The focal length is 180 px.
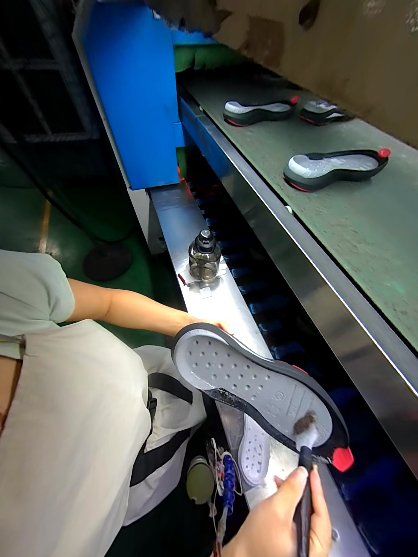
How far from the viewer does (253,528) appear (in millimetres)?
193

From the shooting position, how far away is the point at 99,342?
0.22 meters

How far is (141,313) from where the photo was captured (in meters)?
0.33

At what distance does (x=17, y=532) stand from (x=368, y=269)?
1.581 feet

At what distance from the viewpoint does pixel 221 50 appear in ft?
1.04

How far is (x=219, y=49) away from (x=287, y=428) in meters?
0.66

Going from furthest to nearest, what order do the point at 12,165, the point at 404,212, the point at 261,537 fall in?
the point at 12,165
the point at 404,212
the point at 261,537

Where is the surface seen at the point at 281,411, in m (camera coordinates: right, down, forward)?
(0.116, 0.215, 0.289)

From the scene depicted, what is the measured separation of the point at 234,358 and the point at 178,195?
29.21 inches

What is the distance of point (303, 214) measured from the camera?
14.89 inches

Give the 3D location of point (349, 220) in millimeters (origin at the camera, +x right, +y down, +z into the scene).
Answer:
(291, -120, 371)

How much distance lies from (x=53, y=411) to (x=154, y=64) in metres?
0.56

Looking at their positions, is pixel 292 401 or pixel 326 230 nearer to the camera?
pixel 292 401

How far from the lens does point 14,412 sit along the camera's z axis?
0.13m

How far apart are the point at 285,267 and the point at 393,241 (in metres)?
0.29

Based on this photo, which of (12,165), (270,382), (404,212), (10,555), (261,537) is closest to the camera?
(10,555)

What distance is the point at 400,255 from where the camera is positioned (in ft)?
1.08

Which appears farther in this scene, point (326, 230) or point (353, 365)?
point (353, 365)

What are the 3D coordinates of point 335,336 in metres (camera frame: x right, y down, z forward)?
(0.405, 0.184, 0.572)

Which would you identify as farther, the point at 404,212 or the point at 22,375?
the point at 404,212

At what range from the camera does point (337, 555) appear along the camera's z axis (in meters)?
0.40

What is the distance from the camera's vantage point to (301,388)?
10.95 inches
